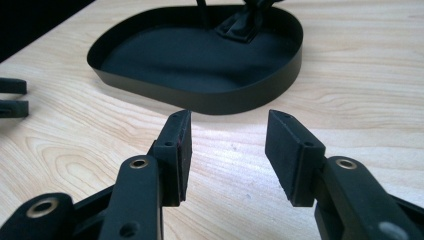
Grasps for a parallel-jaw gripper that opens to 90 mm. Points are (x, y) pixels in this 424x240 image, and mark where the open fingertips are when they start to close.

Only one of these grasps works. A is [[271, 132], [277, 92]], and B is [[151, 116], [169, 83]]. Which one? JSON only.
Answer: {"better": "B", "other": "finger_hits_object"}

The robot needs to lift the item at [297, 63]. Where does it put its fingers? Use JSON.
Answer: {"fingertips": [[150, 116], [184, 86]]}

